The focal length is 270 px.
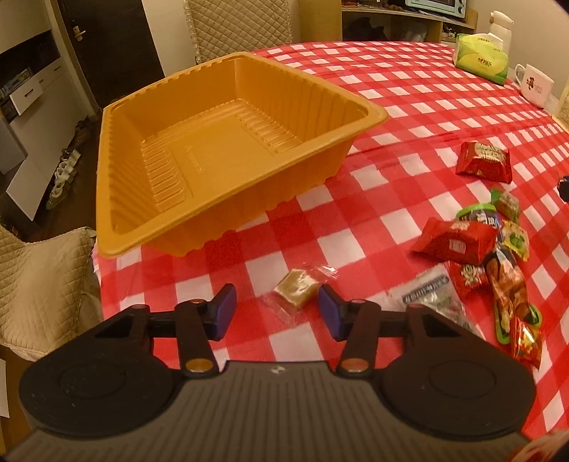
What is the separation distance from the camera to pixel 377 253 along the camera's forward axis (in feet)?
0.614

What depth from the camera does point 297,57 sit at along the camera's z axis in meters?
0.461

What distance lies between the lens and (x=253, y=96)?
330mm

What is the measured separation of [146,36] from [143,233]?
2.920 meters

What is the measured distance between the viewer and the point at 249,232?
20.8 cm

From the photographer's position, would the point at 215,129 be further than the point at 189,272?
Yes

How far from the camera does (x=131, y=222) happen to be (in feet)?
0.554

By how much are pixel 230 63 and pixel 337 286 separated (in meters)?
0.329

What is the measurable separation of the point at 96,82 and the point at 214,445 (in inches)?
132.43

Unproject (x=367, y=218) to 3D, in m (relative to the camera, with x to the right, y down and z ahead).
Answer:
(0.072, -0.005, 0.206)

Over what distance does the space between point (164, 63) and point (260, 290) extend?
1.359 metres

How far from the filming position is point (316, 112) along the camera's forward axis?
9.31 inches

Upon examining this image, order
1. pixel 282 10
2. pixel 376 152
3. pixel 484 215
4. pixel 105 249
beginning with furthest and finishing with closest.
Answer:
pixel 282 10
pixel 376 152
pixel 484 215
pixel 105 249

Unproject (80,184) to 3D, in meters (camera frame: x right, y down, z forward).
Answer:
(-1.483, -0.303, 1.579)

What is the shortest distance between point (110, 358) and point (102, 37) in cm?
318.7

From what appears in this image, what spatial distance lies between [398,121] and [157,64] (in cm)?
287.3

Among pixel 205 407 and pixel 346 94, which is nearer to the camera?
pixel 205 407

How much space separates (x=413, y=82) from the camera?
14.42 inches

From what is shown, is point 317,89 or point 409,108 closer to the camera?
point 317,89

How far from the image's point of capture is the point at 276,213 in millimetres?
217

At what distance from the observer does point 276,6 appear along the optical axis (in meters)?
0.849

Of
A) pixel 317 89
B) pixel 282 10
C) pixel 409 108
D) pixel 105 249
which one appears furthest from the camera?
pixel 282 10

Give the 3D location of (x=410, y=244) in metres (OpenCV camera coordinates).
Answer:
(0.102, 0.015, 0.188)
